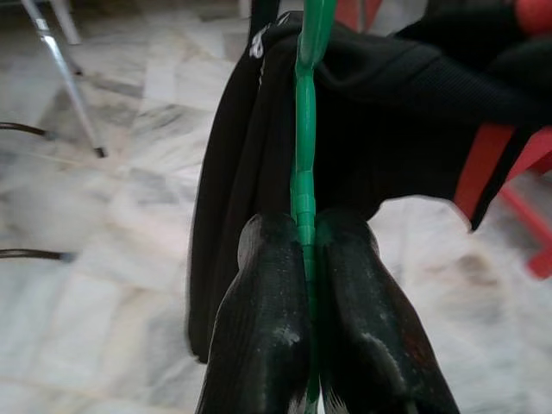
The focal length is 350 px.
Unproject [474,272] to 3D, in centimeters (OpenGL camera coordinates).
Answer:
(55.4, -18.8, -98.7)

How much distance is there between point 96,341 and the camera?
80.2 cm

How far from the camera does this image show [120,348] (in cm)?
80.1

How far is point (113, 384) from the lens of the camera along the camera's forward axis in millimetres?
774

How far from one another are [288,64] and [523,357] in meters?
1.054

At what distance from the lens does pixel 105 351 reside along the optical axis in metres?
0.795

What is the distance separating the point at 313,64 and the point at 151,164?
3.356 feet

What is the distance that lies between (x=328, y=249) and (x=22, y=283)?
1014 mm

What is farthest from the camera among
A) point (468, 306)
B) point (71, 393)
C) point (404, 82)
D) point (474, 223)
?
point (468, 306)

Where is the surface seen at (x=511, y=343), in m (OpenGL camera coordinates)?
(0.589, -0.348, -0.881)

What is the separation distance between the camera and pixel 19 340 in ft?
2.603

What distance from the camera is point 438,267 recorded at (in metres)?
0.980

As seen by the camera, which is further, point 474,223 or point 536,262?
point 536,262

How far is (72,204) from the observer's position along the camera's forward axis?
0.940 meters

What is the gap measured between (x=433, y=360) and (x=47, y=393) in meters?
0.963

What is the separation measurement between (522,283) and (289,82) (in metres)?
1.140

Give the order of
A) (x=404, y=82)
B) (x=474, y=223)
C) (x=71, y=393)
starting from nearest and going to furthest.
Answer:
1. (x=404, y=82)
2. (x=474, y=223)
3. (x=71, y=393)

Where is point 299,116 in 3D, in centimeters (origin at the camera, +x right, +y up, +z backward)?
(0.6, 2.6, -10.0)

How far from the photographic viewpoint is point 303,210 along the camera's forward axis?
9.2 centimetres

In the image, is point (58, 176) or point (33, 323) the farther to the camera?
point (58, 176)

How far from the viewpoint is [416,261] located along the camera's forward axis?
0.980 metres

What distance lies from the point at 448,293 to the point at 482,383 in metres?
0.220

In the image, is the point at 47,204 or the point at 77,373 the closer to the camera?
the point at 77,373
